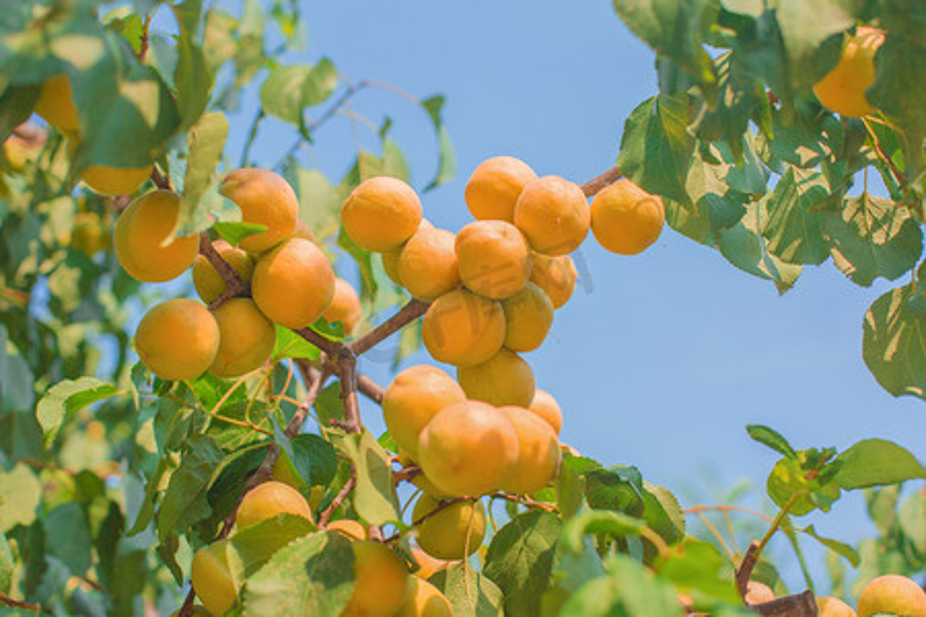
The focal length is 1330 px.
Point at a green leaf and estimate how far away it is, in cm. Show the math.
Position in the image: (202, 169)
Edge pixels: (188, 231), (212, 112)
Size in the image = √((212 − 188)² + (231 − 112)²) = 121 px
Physical size ≈ 5.6 cm
Distance = focal length × physical size ÷ size in the image = 1330 × 5.6 ÷ 121 = 61.6 cm
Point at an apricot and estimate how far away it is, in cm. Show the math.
Position in the image: (468, 449)
Edge pixels: (422, 467), (513, 428)
Size in the image = √((513 − 422)² + (467 − 428)²) = 99 px
Physical size ≈ 4.5 cm
Distance = focal length × physical size ÷ size in the image = 1330 × 4.5 ÷ 99 = 60.5 cm
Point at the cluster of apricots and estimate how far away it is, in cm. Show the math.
Position in the image: (254, 260)
Edge pixels: (130, 274), (346, 282)
Size in the image = √((346 − 130)² + (282 − 274)²) = 216 px
Physical size ≈ 11.8 cm
Distance = focal length × physical size ÷ size in the image = 1330 × 11.8 ÷ 216 = 72.7 cm
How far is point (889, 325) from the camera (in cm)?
74.8
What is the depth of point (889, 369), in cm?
74.4
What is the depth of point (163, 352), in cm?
69.6
